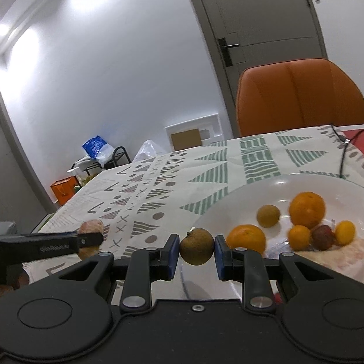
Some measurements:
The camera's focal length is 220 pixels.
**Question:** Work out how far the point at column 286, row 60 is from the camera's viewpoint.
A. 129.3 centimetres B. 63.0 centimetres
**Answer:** A

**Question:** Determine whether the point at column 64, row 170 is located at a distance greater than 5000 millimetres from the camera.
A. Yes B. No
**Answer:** B

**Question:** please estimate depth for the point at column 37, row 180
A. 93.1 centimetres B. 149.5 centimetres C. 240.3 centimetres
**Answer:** C

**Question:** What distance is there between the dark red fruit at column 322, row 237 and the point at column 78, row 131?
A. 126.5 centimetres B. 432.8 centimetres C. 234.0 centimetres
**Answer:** C

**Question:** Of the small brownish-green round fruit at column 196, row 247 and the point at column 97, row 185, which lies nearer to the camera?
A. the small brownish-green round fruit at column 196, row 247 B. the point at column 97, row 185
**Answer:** A

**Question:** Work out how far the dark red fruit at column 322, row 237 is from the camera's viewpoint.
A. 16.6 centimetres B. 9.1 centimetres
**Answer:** A

